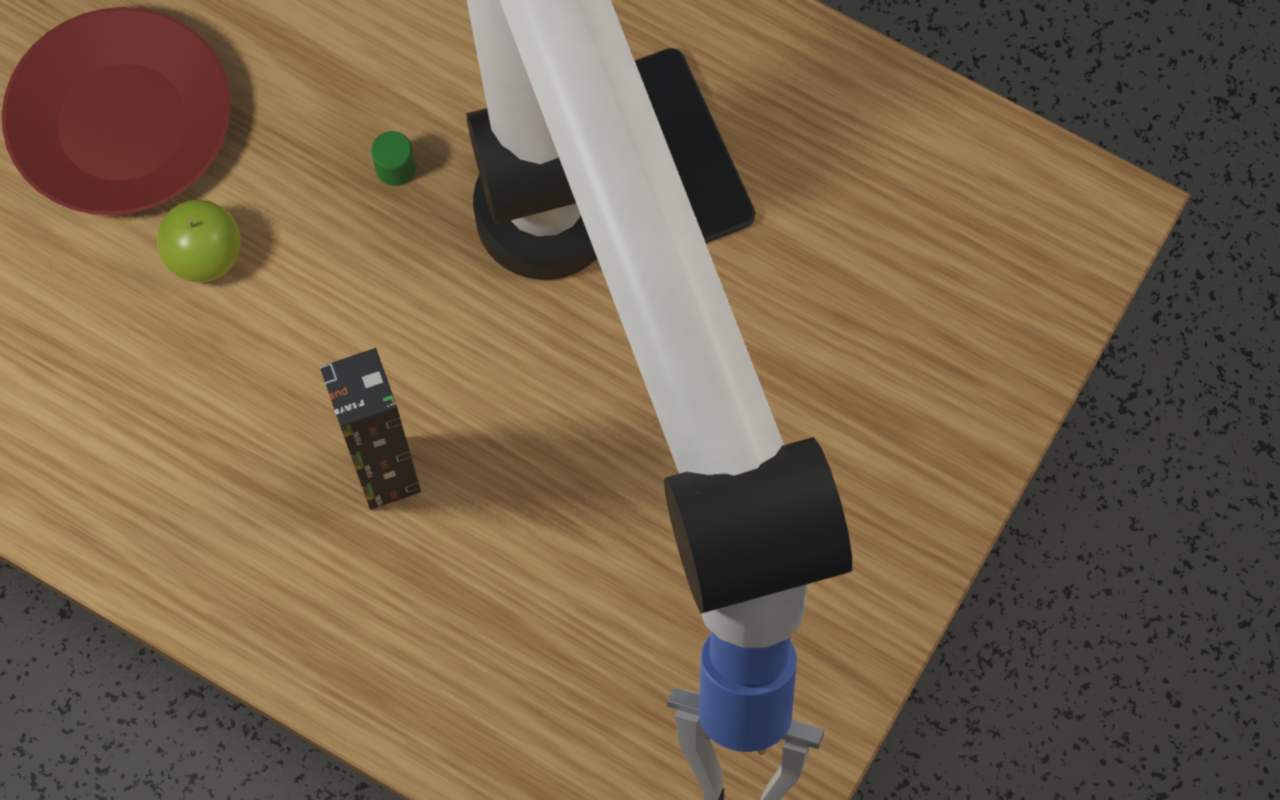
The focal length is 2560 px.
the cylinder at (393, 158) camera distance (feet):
6.1
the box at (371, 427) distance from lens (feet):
5.4
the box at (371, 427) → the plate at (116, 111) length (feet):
1.3
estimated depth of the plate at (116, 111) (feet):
6.3
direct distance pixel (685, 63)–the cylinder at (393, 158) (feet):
0.8
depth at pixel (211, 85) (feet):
6.2
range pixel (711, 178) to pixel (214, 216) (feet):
1.2
